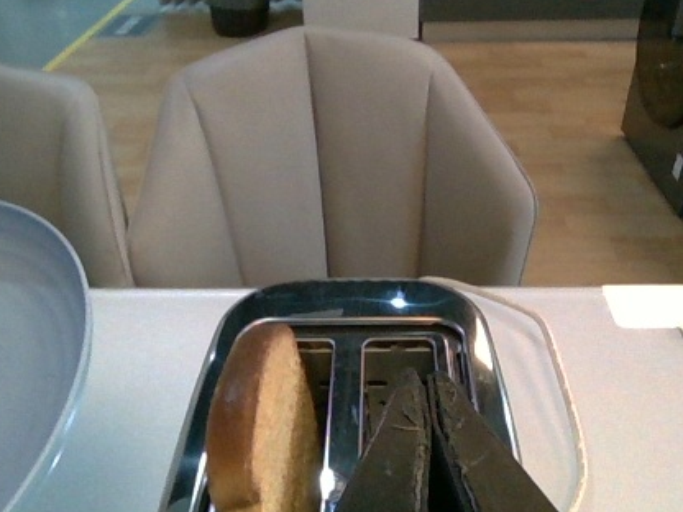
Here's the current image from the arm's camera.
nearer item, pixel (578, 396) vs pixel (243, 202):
pixel (578, 396)
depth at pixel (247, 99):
0.809 m
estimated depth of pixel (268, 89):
0.817 m
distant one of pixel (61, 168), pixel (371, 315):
pixel (61, 168)
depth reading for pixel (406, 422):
0.085 m
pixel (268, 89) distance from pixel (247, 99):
0.030 m
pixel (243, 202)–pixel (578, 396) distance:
0.470 m
